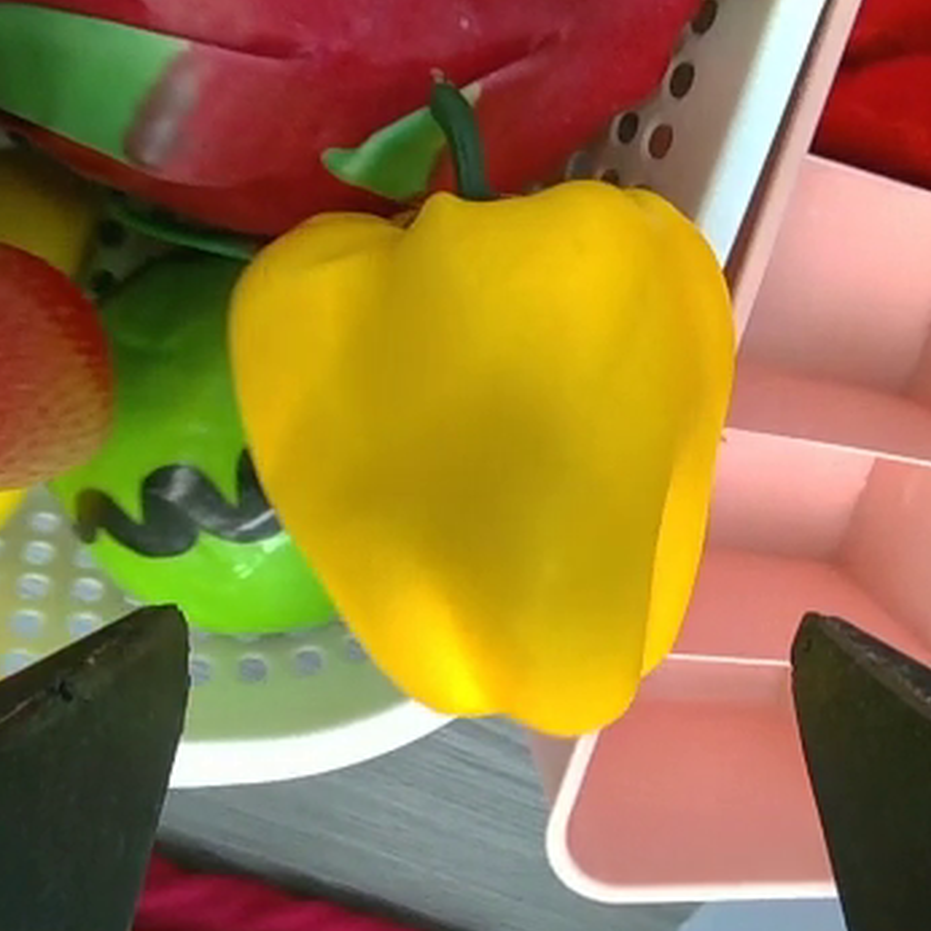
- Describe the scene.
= A yellow bell pepper is held or hangs close to the camera, in front of a white perforated basket holding other colourful produce-like items. A pink tray with compartments is on the right, and dark gripper fingers show at the lower left and right. A grey surface is visible underneath.
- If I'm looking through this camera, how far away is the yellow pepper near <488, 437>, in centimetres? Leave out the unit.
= 13.6
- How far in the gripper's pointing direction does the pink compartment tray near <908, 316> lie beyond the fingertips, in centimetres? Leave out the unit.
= 15.9
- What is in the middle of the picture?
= A yellow bell pepper.
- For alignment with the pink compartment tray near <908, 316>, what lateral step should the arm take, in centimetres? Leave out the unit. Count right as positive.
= +12.1
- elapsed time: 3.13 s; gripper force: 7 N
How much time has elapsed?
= The elapsed time is 3.13 s.
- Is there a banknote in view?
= No, there isn't.
